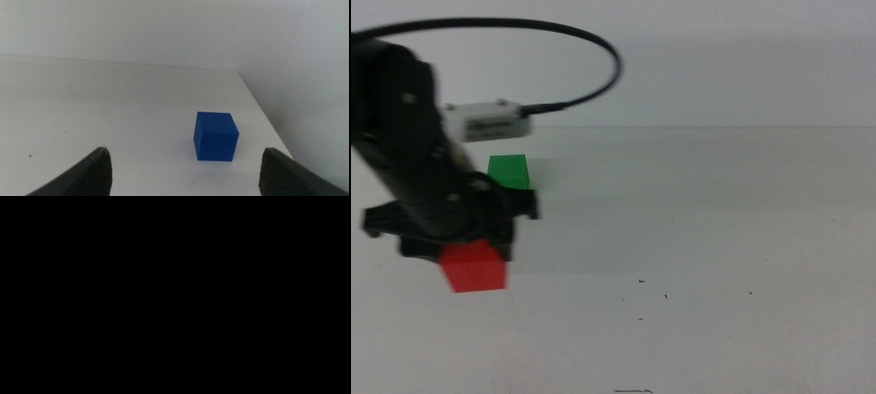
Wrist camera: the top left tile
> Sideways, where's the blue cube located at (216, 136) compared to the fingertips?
5.0 cm to the right
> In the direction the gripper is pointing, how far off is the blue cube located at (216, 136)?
roughly 18.7 cm
